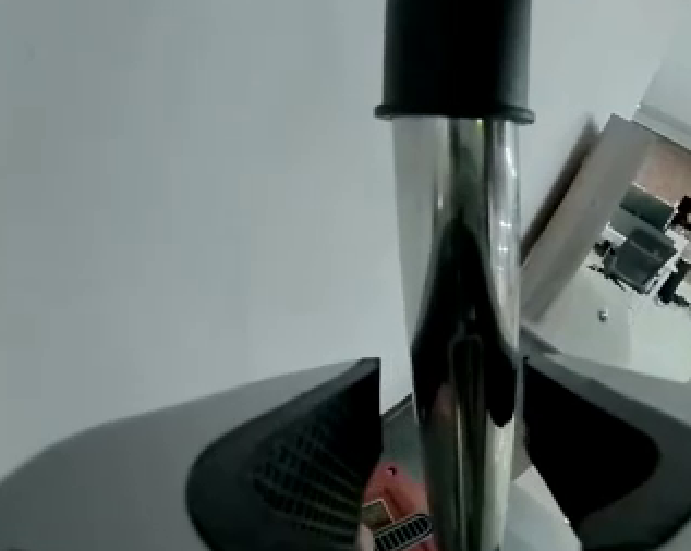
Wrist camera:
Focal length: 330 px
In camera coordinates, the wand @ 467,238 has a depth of 8.5 centimetres.
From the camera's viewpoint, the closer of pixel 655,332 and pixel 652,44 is pixel 652,44.
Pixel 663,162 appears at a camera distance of 358.1 centimetres.
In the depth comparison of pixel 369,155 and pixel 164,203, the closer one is pixel 164,203.
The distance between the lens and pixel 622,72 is 58.4 centimetres.
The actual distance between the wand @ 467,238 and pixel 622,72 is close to 103.9 centimetres.
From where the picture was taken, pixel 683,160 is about 333.5 centimetres away.
